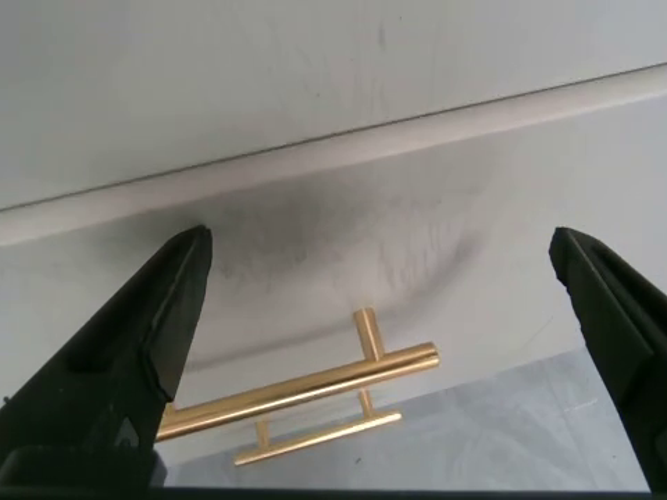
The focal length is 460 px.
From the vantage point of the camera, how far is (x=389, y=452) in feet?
1.870

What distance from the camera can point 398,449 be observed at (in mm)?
571

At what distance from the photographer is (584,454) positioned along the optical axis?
1.805 feet

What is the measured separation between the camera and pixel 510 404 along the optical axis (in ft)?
1.906

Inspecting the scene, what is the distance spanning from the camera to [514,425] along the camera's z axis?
57.1 centimetres

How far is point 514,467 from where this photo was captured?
1.804 ft
